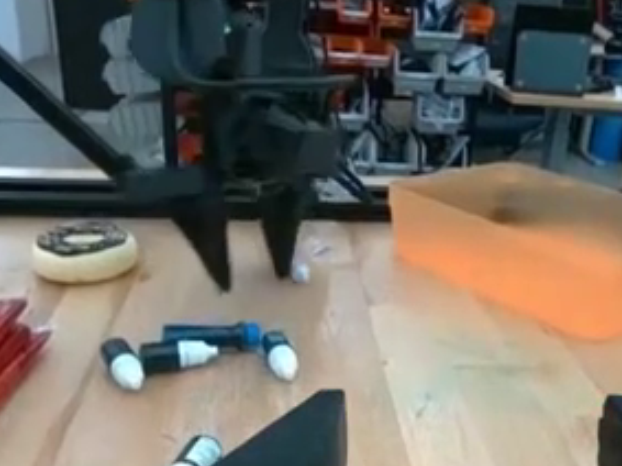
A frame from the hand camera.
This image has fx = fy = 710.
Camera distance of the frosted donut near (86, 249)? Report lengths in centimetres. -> About 57.8 cm
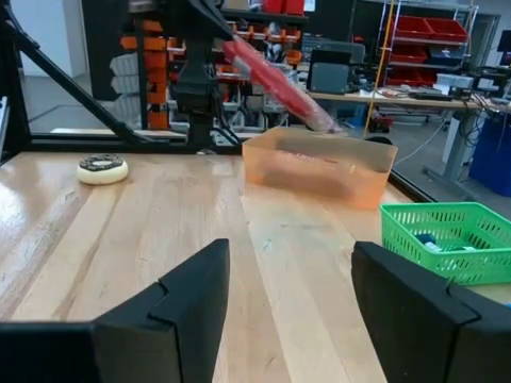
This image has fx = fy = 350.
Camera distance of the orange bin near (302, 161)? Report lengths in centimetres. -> About 57.0 cm
